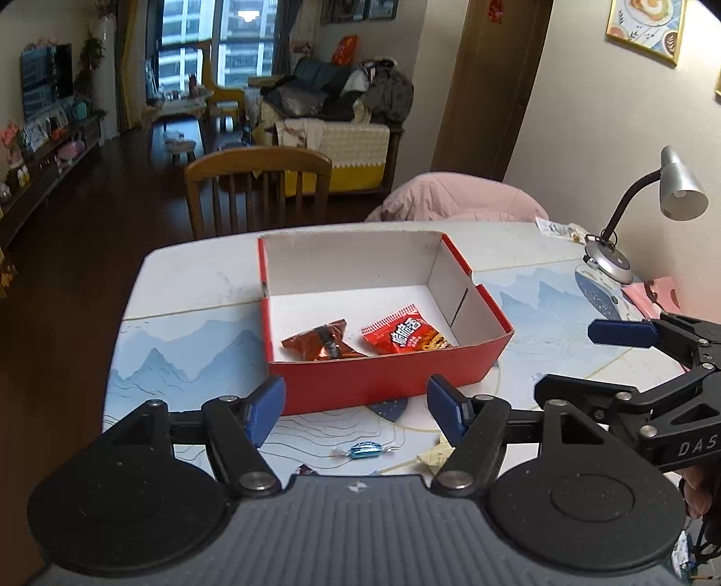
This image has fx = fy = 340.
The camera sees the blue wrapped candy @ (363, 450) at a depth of 344mm.
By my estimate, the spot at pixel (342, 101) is 2024mm from the camera.
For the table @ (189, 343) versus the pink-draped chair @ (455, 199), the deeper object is the pink-draped chair.
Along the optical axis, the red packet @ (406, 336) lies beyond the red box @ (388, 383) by 83mm.
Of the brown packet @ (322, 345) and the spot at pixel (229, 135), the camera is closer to the brown packet @ (322, 345).
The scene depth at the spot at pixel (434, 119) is 2089mm.
